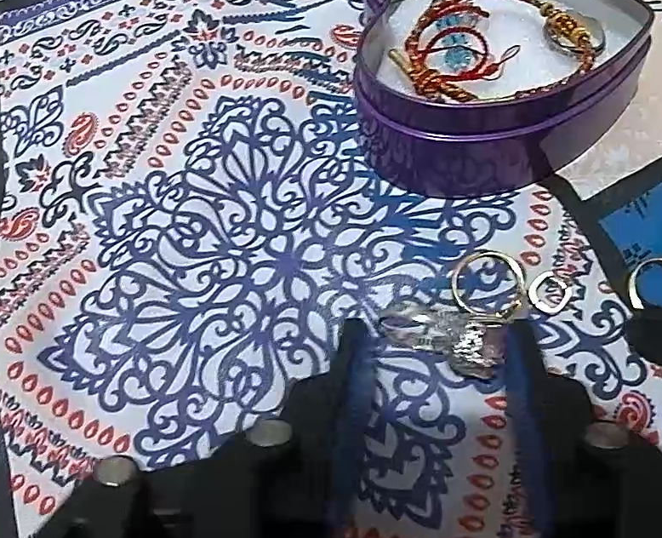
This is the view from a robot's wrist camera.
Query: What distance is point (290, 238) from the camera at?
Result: It's 14.2 cm away.
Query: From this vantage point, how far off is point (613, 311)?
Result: Approximately 12.1 cm.
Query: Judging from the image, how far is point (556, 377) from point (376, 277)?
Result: 5.4 cm or so.
